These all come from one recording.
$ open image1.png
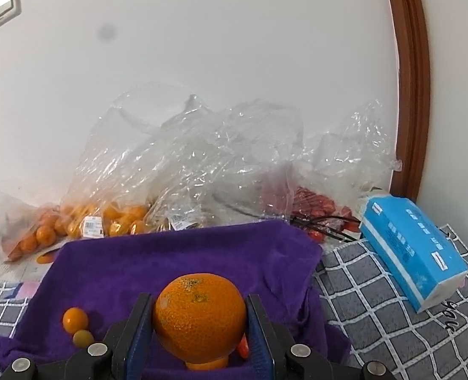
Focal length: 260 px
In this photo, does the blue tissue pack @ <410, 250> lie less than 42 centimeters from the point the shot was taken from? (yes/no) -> yes
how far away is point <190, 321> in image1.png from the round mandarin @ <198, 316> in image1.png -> approx. 0.4 centimeters
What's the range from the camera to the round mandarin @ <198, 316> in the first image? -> approx. 8.7 centimeters
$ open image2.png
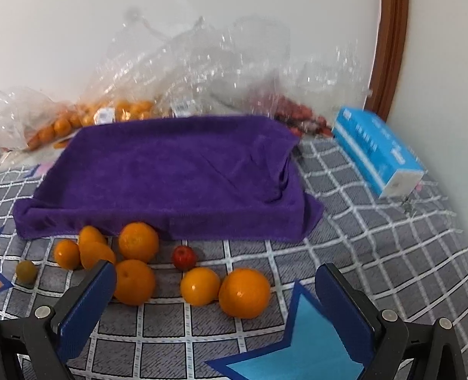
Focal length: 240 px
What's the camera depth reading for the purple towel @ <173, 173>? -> approx. 31.0 centimeters
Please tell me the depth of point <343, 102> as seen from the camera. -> approx. 46.0 centimeters
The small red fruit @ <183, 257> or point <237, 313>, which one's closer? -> point <237, 313>
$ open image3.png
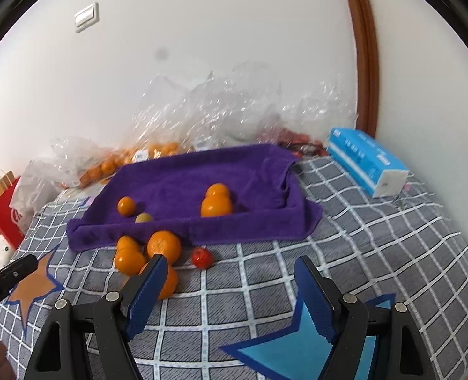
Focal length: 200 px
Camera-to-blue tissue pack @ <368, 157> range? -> approx. 25.5 centimeters
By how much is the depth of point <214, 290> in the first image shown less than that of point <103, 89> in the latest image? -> 32.6 centimeters
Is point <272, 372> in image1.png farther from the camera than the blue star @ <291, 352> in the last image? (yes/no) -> no
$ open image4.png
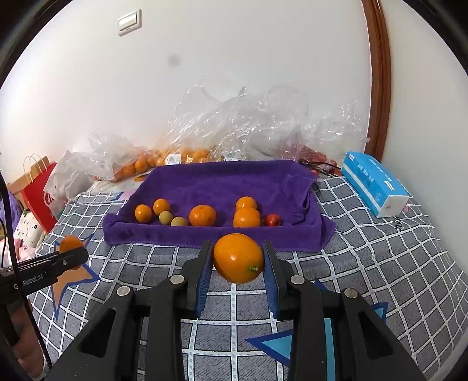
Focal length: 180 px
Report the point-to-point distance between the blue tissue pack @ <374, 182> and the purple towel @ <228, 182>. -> approx. 29.9 centimeters
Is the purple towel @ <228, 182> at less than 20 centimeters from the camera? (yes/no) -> no
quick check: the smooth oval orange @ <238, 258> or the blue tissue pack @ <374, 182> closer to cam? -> the smooth oval orange
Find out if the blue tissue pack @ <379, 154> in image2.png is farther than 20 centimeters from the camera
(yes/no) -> yes
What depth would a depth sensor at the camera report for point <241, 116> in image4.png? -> approx. 39.8 centimeters
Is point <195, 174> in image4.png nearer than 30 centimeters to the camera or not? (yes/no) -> no
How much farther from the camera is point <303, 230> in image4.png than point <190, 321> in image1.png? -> 13.8 centimeters
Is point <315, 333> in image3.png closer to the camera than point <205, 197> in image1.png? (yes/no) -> yes
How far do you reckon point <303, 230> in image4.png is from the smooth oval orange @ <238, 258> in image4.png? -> approx. 15.4 centimeters
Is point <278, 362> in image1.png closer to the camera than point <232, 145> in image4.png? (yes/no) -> yes
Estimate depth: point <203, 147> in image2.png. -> approx. 35.6 centimeters
